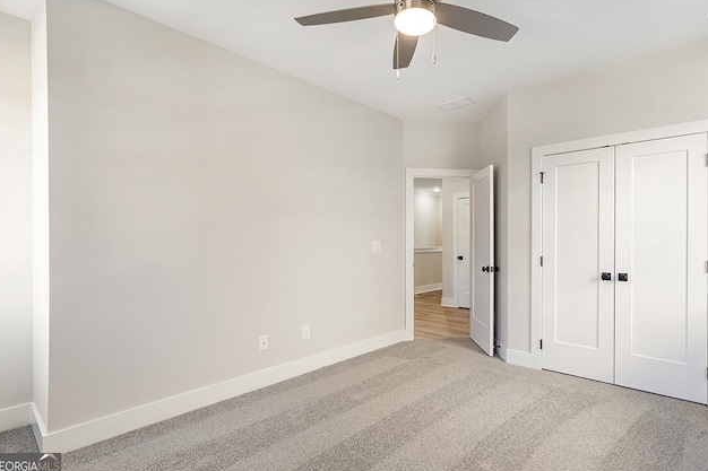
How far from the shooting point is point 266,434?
235 cm

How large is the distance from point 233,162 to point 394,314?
8.40 feet

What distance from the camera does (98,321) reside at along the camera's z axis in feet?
7.48

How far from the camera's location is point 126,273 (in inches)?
93.7

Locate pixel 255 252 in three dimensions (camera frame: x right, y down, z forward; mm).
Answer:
(-807, 139, 3071)

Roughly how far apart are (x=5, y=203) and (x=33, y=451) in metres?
1.51

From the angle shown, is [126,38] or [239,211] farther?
[239,211]

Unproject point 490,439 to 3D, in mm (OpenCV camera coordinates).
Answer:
(825, 1240, 2290)

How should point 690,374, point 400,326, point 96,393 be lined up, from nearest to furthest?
point 96,393, point 690,374, point 400,326

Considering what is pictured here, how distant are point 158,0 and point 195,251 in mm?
1604

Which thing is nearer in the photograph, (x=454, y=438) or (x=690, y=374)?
(x=454, y=438)

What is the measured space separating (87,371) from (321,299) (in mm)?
1904

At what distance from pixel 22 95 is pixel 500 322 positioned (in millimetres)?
4385

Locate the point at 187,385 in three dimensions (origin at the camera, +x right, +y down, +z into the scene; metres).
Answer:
(-1.18, 1.07, 2.67)

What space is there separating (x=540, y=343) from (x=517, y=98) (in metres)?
2.36

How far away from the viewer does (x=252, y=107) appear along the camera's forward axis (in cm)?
306

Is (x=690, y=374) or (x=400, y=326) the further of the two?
(x=400, y=326)

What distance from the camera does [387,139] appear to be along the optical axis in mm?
4387

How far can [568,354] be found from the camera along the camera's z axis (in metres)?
3.42

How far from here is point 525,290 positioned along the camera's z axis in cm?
367

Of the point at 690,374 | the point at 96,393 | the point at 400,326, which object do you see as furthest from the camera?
the point at 400,326

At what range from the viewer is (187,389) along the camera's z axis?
8.76 feet

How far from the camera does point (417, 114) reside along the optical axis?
439 cm
